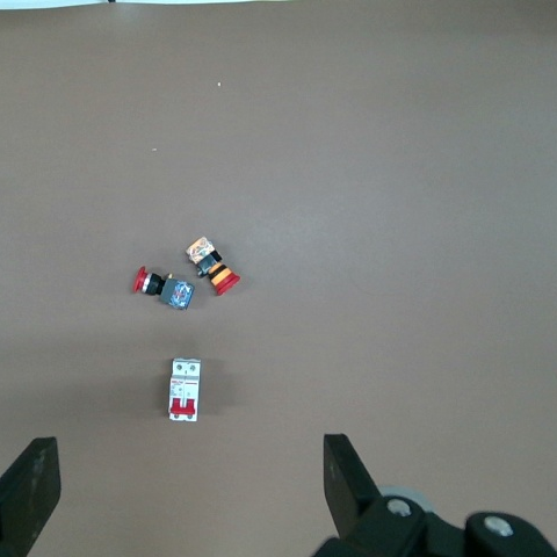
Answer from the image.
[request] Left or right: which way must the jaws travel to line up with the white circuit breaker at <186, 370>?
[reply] left
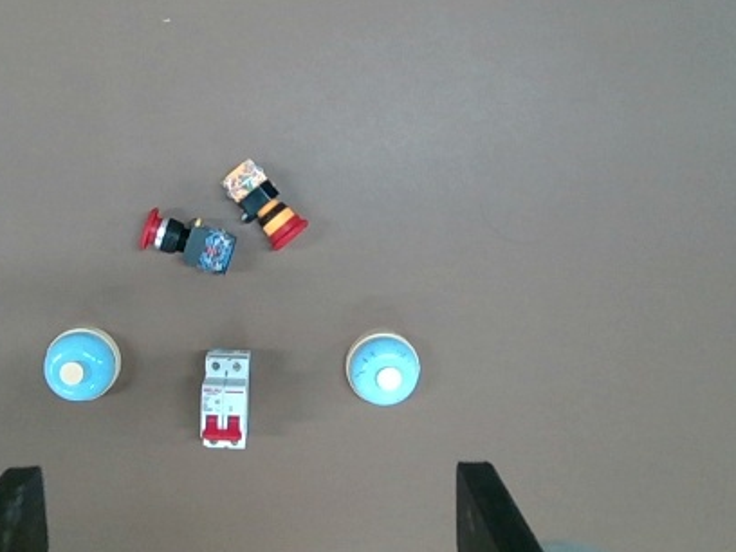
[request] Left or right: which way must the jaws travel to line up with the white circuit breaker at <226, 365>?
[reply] left
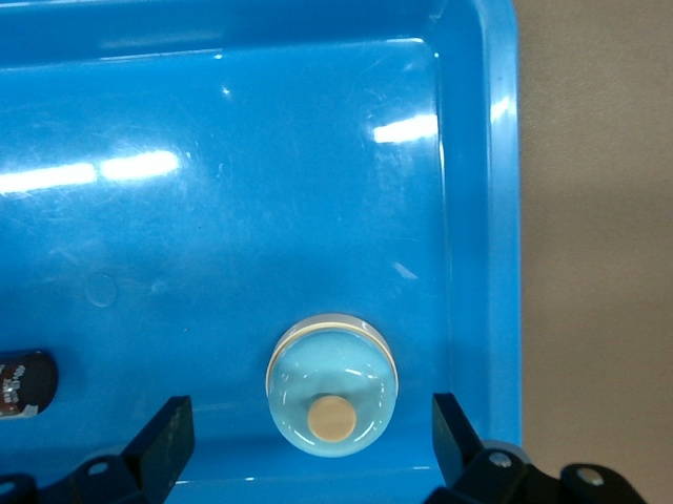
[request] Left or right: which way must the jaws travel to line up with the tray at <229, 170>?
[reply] left
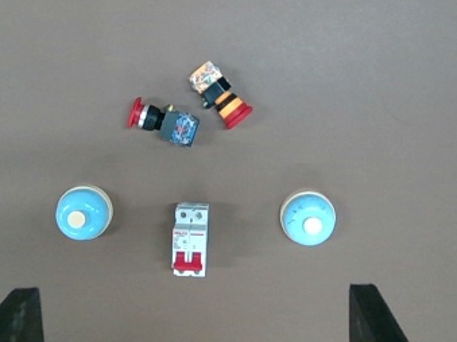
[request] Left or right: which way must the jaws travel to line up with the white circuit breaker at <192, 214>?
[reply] left
